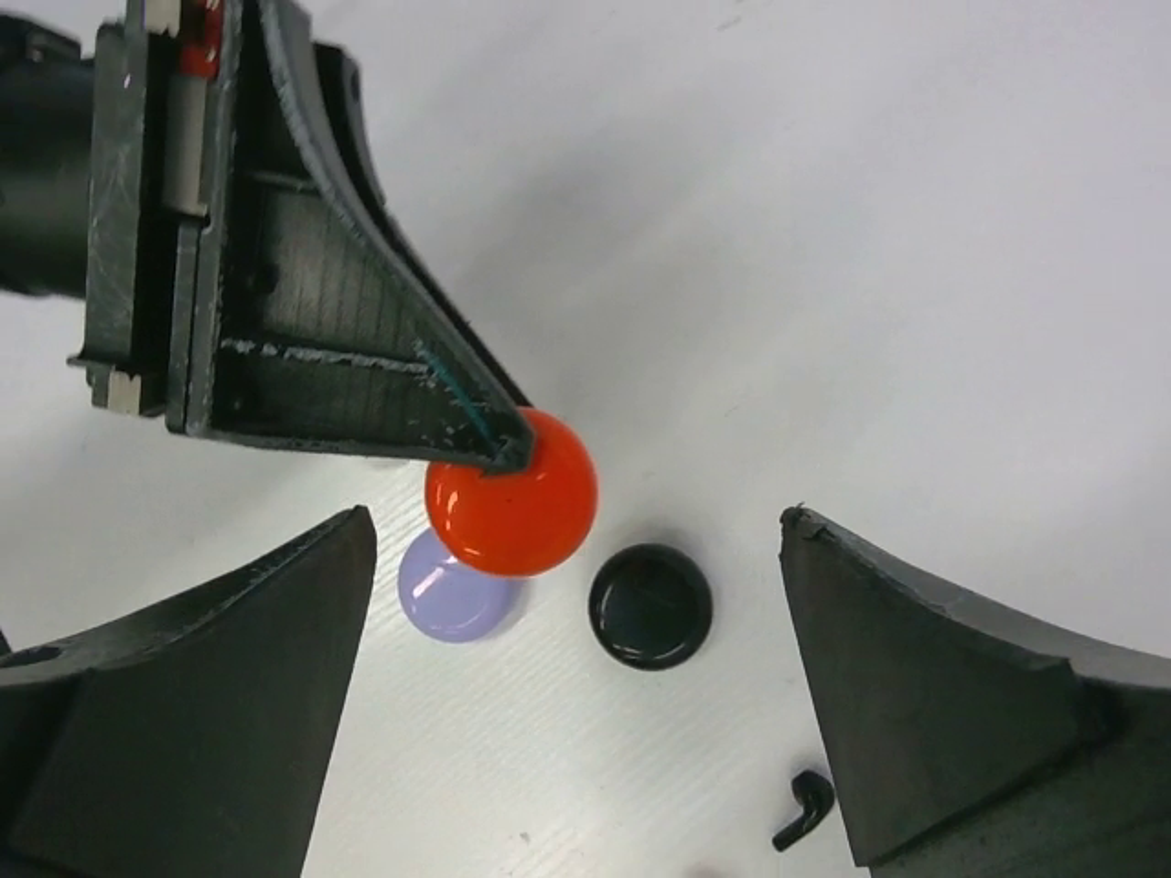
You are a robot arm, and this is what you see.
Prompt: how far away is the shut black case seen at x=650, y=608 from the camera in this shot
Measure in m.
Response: 0.274 m.

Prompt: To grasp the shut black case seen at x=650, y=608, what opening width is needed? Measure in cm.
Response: 4.7 cm.

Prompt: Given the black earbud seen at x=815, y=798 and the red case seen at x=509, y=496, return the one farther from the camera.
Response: The black earbud.

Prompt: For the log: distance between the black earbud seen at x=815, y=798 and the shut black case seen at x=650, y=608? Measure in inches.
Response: 3.6 in.

